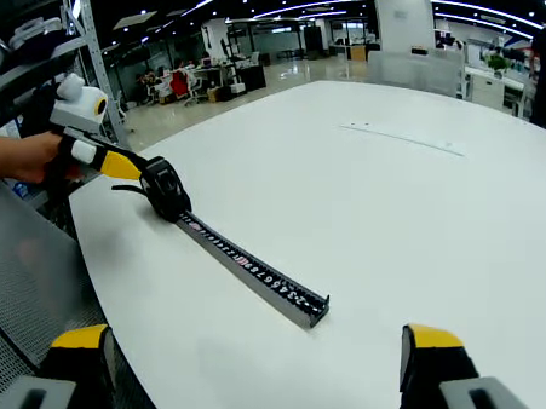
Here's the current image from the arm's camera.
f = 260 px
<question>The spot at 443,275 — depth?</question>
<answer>0.213 m</answer>
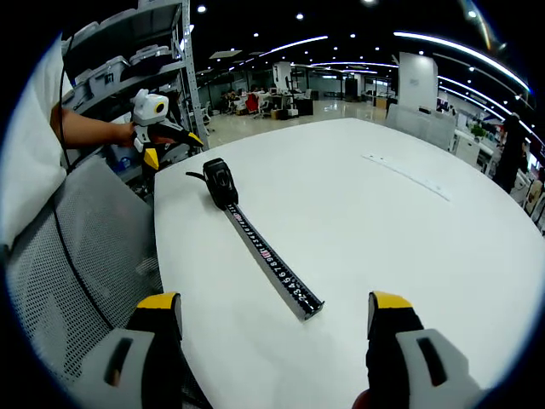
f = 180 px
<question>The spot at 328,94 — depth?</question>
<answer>5.329 m</answer>
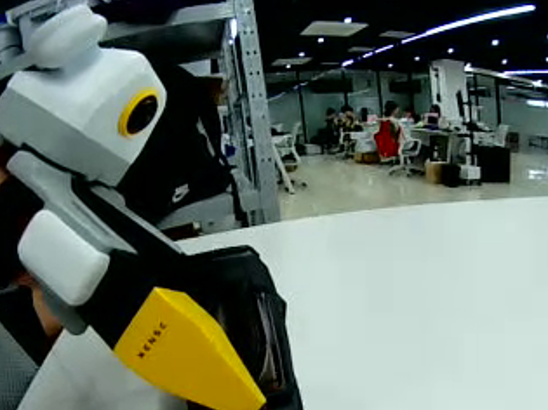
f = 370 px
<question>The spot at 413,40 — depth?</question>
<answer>5.562 m</answer>
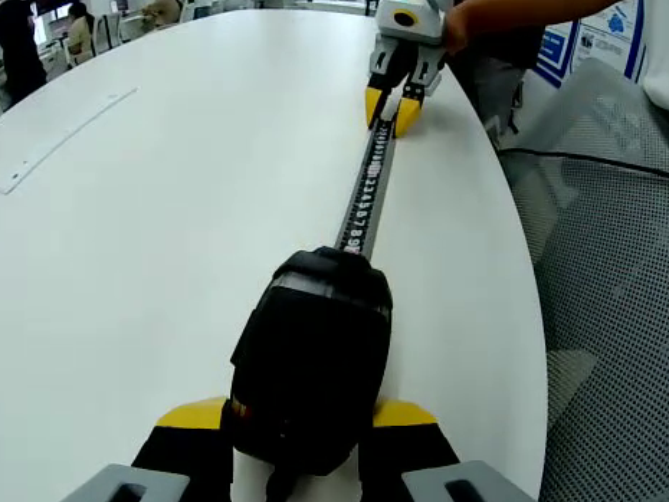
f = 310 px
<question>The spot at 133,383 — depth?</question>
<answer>0.132 m</answer>
